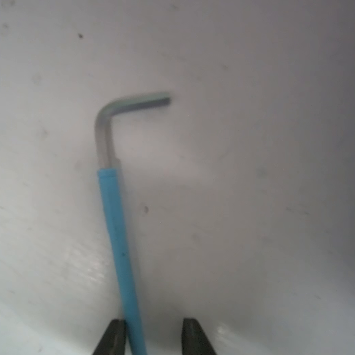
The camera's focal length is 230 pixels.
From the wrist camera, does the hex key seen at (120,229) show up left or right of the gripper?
Left.

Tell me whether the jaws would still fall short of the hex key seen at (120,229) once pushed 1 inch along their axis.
No.

